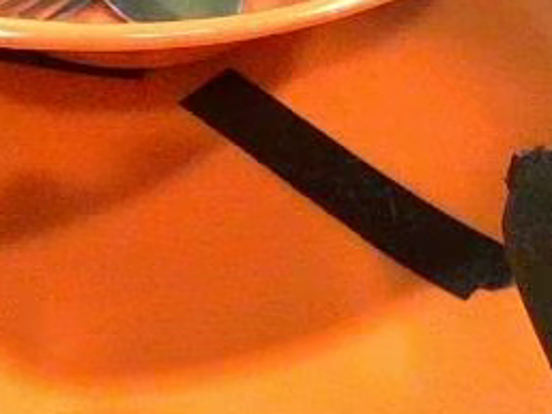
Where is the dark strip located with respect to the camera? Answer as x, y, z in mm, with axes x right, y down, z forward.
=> [53, 30, 160]
